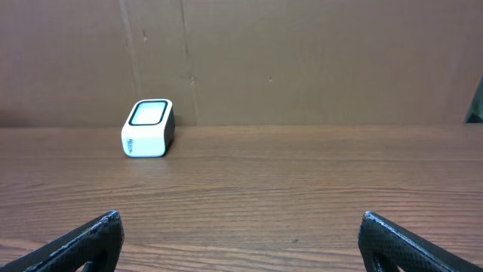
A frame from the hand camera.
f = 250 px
**After a 50 cm push forward along its pointing axis, is the end effector still shy of the small box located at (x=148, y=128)? Yes or no?**
no

**Is the small box on the left or right of the gripper as seen in the photo? Reply in plain English.**
In this image, the small box sits on the gripper's left.

